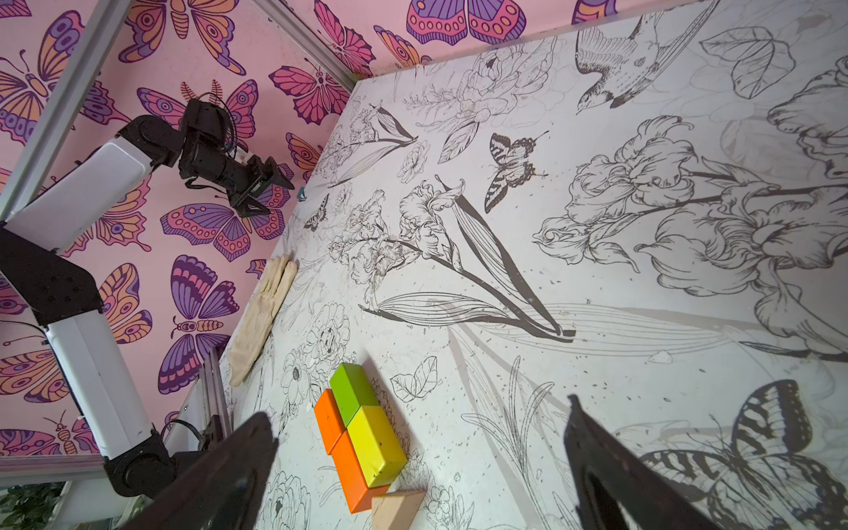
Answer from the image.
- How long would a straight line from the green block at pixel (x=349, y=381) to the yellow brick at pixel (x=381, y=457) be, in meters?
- 0.086 m.
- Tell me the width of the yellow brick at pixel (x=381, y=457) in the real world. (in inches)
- 1.6 in.
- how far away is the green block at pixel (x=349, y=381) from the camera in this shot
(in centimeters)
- 33.2 cm.
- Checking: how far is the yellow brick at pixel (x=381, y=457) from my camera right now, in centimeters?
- 26.9 cm.
